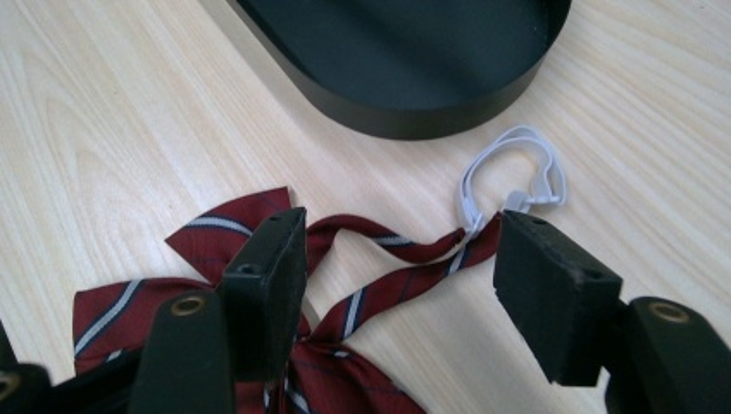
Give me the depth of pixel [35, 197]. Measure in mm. 200 millimetres
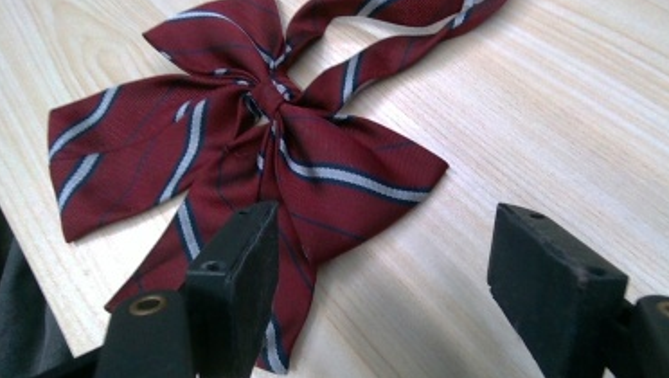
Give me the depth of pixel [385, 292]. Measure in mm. 126 millimetres
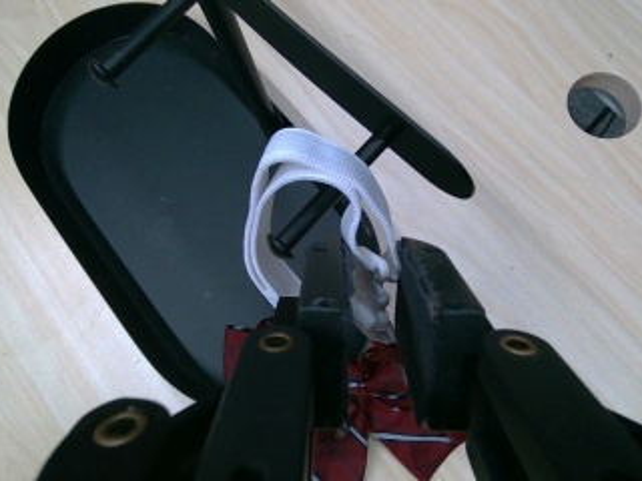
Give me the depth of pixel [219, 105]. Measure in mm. 308 millimetres
